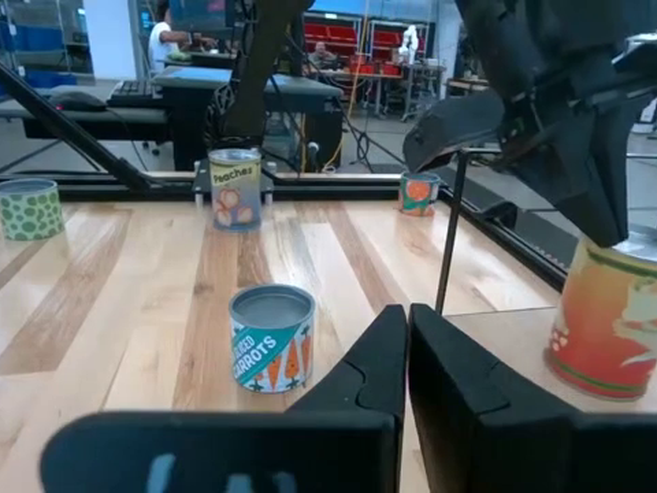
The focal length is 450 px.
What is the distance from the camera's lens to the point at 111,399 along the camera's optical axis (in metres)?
0.315

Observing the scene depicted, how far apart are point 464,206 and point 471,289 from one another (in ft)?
0.835

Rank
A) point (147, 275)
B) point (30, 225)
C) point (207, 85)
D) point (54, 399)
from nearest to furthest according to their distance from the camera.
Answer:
1. point (54, 399)
2. point (147, 275)
3. point (30, 225)
4. point (207, 85)

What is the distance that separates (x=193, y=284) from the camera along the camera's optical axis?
468 mm

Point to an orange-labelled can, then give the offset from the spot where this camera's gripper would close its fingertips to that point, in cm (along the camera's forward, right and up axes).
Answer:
(620,329), offset (14.9, 15.8, -3.1)

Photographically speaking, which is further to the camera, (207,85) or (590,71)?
(207,85)

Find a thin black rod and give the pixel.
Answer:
(451,234)

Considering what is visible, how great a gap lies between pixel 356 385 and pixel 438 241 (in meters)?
0.550

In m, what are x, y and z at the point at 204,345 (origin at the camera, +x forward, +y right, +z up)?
(0.373, -0.100, -0.081)

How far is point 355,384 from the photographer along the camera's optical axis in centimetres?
6.7

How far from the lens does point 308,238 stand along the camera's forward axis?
585 mm

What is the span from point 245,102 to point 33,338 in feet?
1.320

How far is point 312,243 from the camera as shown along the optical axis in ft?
1.890

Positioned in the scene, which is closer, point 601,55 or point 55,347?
point 601,55

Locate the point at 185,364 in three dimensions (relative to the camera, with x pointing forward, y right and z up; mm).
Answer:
(350, -108, -91)

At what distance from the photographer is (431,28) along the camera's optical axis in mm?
4385

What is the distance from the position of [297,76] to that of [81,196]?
761 millimetres

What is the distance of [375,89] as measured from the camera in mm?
4571

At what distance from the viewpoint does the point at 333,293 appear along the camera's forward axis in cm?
45.8
